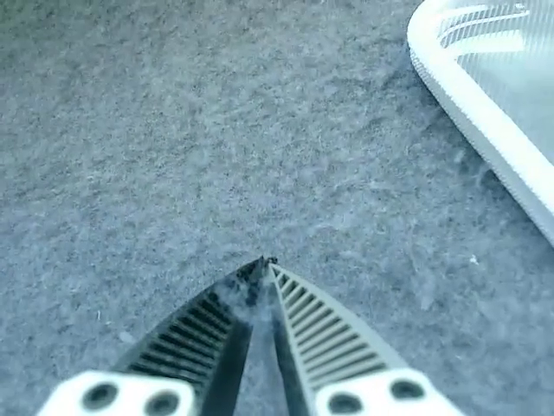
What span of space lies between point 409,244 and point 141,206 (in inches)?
4.93

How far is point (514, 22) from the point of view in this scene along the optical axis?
17.9 centimetres

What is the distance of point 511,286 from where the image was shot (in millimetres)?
142

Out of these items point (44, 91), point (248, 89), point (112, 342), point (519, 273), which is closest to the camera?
point (519, 273)

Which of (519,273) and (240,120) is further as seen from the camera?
(240,120)

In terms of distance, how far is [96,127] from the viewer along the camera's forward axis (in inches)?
8.55

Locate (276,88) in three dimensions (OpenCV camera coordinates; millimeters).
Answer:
(-1, -59, 198)

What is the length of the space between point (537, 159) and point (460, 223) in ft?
0.117

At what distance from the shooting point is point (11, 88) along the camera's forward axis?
24.7 cm

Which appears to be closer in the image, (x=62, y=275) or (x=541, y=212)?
(x=541, y=212)

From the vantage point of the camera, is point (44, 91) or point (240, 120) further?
point (44, 91)

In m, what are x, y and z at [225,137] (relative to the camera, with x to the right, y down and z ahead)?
(-0.026, -0.034, 0.195)

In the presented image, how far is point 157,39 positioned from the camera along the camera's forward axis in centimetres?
23.1

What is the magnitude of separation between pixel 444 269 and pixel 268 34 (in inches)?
5.84

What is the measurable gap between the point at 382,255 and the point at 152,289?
10.0cm

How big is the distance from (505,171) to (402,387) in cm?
11.0

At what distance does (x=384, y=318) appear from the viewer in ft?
0.486

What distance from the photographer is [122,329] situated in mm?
171

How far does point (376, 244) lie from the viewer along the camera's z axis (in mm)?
159

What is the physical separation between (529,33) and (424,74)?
51 millimetres

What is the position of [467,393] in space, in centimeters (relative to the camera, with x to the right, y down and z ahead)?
(6.5, 6.4, 13.3)

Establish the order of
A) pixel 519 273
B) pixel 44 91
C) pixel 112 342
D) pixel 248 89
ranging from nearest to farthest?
pixel 519 273, pixel 112 342, pixel 248 89, pixel 44 91

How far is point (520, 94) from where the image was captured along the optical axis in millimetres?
166
